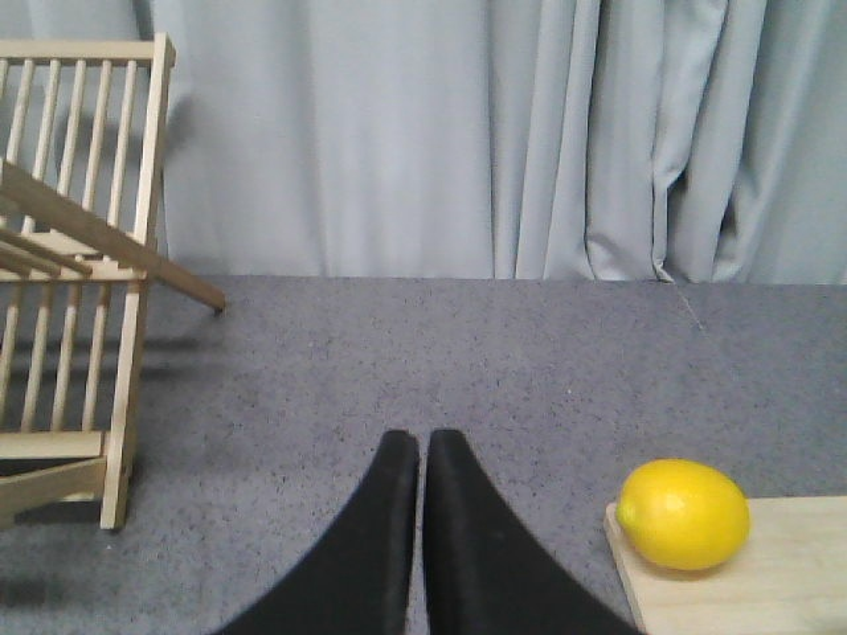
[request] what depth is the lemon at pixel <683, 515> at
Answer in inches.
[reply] 15.5 in.
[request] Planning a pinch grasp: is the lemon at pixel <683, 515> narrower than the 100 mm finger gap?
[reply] Yes.
